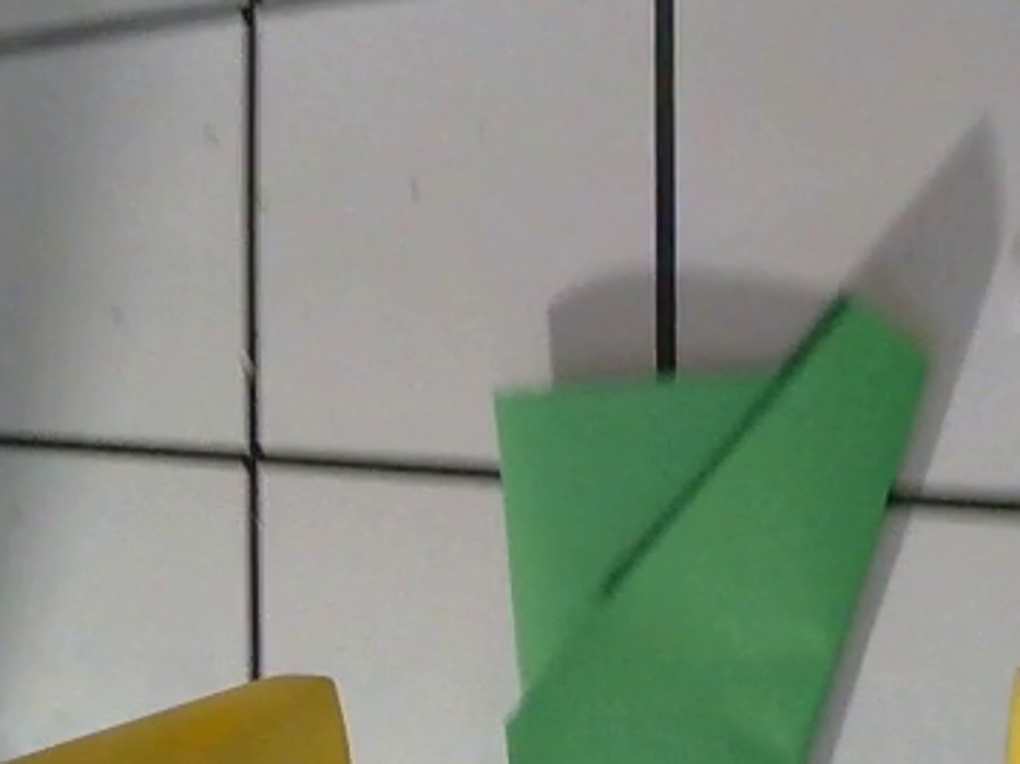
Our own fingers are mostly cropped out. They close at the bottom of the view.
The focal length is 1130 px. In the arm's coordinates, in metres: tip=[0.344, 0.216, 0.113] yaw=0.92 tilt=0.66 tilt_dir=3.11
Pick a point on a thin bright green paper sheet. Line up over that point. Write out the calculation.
Thin bright green paper sheet: pixel (691, 518)
Where the gripper would land: (923, 551)
Gap right in the picture ≈ -0.039 m
Gap up in the picture ≈ 0.005 m
Picture right, in the arm's axes = (cos(yaw), sin(yaw)) = (cos(0.92), sin(0.92)) = (0.606, 0.796)
Picture up, in the arm's axes = (-sin(yaw), cos(yaw)) = (-0.796, 0.606)
Move = gap right * picture right + gap up * picture up = -0.039 * (0.606, 0.796) + 0.005 * (-0.796, 0.606) = (-0.028, -0.028) m
New position = tip + move = (0.344, 0.216) + (-0.028, -0.028) = (0.316, 0.188) m
Distance to move = sqrt((-0.028)^2 + (-0.028)^2) = 0.040 m
Already lined up (within 0.02 m)? 0.040 >= 0.02, so no
